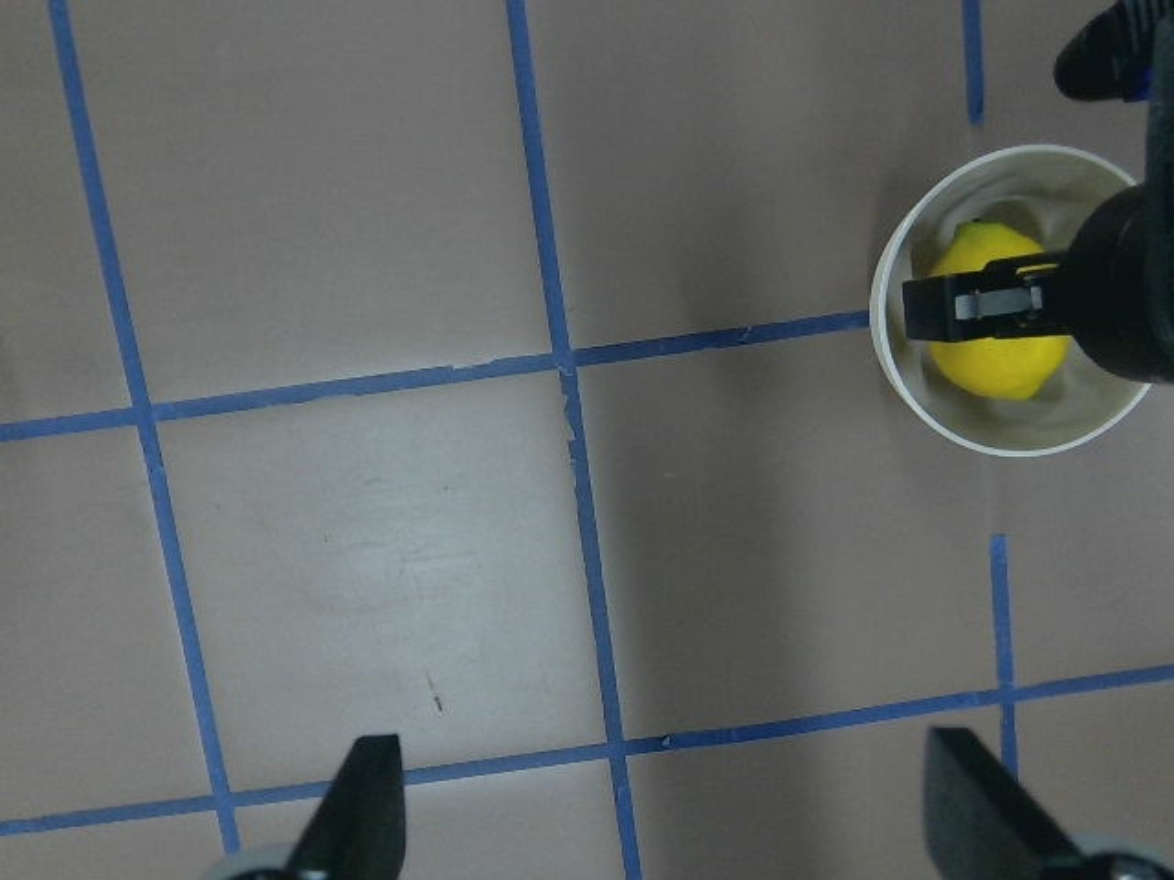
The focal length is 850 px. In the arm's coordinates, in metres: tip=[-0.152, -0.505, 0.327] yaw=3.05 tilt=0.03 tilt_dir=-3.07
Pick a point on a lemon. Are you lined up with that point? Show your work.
Lemon: pixel (993, 367)
Going straight down, the gripper lands at: (598, 480)
Offset right in the picture ≈ 0.199 m
Offset up in the picture ≈ 0.060 m
Picture right, in the arm's axes = (cos(yaw), sin(yaw)) = (cos(3.05), sin(3.05)) = (-0.996, 0.091)
Picture up, in the arm's axes = (-sin(yaw), cos(yaw)) = (-0.091, -0.996)
Move = offset right * picture right + offset up * picture up = 0.199 * (-0.996, 0.091) + 0.060 * (-0.091, -0.996) = (-0.204, -0.042) m
Target = tip + move = (-0.152, -0.505) + (-0.204, -0.042) = (-0.356, -0.547) m
Distance to move = sqrt((-0.204)^2 + (-0.042)^2) = 0.208 m
Lined up (within 0.02 m)? 0.208 >= 0.02, so no
